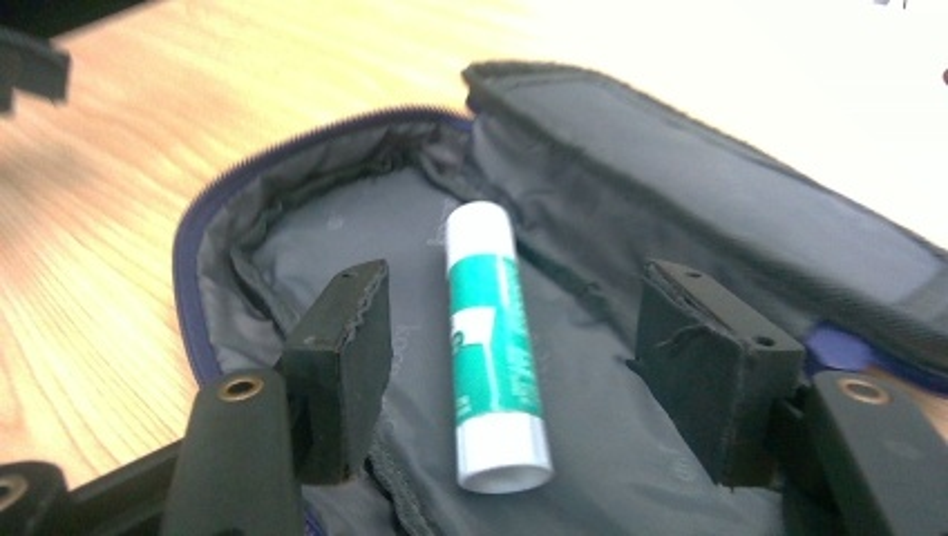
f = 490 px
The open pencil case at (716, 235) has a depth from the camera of 15 centimetres.
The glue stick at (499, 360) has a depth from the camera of 14 centimetres.
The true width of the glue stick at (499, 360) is 2 centimetres.
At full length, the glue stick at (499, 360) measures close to 10 centimetres.
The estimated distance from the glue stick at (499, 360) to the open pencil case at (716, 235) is 8 centimetres.
